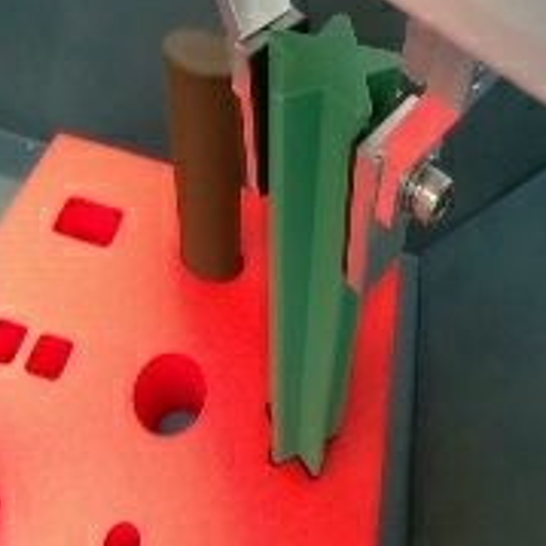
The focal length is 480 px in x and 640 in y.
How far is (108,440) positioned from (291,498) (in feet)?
0.288

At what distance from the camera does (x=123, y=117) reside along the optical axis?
36.7 cm

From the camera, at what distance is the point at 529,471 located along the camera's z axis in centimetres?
22.3

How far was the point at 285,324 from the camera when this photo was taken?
0.574 feet

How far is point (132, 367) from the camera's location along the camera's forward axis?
0.243m

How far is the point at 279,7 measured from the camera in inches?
5.50

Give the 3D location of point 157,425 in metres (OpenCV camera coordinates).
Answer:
(-0.064, 0.064, 0.266)

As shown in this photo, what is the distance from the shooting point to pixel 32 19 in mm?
347

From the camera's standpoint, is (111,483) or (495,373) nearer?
(111,483)

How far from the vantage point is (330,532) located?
0.689 ft

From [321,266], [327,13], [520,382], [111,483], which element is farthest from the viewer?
[327,13]

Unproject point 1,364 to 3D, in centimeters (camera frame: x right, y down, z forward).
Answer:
(-14.2, 3.6, 25.4)

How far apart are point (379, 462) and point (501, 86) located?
192mm

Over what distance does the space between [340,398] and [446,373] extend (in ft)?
0.398

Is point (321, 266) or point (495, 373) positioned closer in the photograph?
point (321, 266)

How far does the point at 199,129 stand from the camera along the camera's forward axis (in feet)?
0.694

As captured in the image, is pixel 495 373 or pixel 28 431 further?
pixel 495 373

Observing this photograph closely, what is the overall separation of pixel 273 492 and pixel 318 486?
22 millimetres

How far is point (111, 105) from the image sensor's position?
0.365 m

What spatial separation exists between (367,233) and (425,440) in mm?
183

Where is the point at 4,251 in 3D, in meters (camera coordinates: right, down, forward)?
(-0.148, -0.009, 0.271)

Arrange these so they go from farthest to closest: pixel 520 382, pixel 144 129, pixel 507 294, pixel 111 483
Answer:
pixel 144 129 → pixel 507 294 → pixel 520 382 → pixel 111 483
